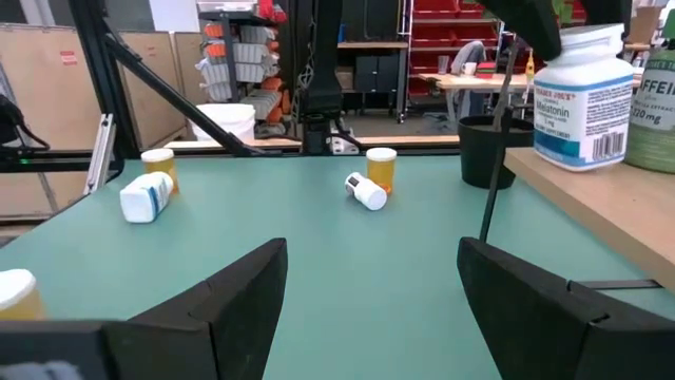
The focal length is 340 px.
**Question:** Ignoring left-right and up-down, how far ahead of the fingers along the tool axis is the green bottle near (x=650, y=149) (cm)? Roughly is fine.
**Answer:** The green bottle near (x=650, y=149) lies ahead of the gripper tips, along the gripper axis, by 12 cm.

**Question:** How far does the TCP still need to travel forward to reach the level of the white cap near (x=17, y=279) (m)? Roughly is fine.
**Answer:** Along the tool axis, the white cap near (x=17, y=279) sits beyond the tool tip by 0.11 m.

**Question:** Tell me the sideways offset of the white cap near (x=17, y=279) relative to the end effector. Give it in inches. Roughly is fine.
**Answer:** Measured sideways from the fingers, the position of the white cap near (x=17, y=279) is 10 in left.

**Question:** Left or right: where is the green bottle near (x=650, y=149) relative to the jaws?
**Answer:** The side of the gripper that the green bottle near (x=650, y=149) is on is the right.

